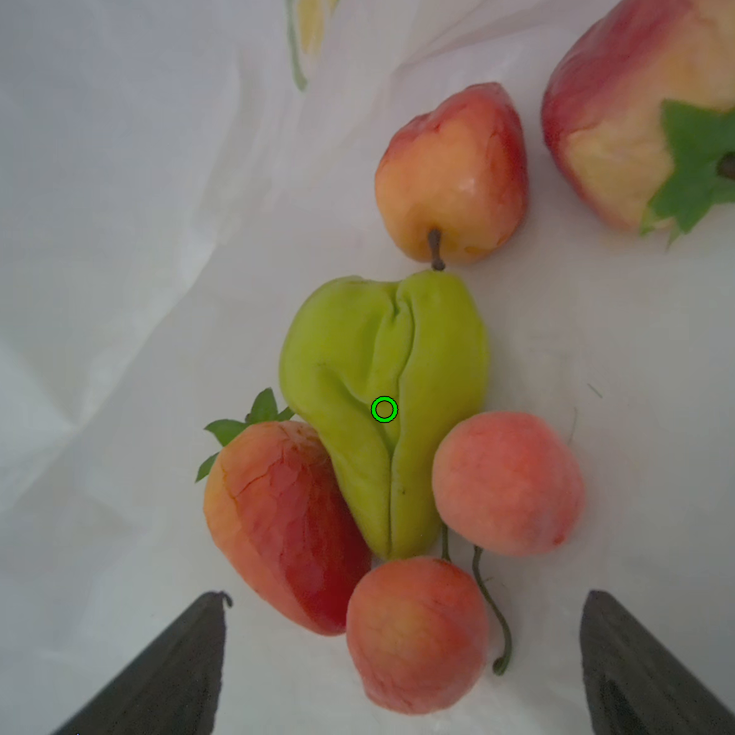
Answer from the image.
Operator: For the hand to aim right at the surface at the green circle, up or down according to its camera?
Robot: Looks like up.
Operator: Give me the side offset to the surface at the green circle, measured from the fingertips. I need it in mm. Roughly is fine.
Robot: Looks like 5 mm right.
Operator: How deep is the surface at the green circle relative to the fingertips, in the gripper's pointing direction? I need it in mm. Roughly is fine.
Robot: Still 43 mm.
